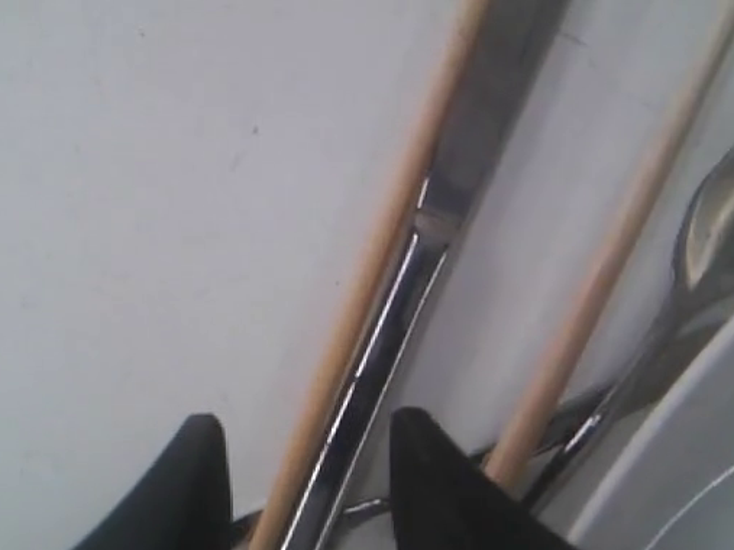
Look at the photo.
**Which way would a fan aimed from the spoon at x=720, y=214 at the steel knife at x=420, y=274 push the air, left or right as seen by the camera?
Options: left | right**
left

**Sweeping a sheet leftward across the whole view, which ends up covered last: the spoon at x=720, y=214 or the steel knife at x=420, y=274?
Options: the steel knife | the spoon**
the steel knife

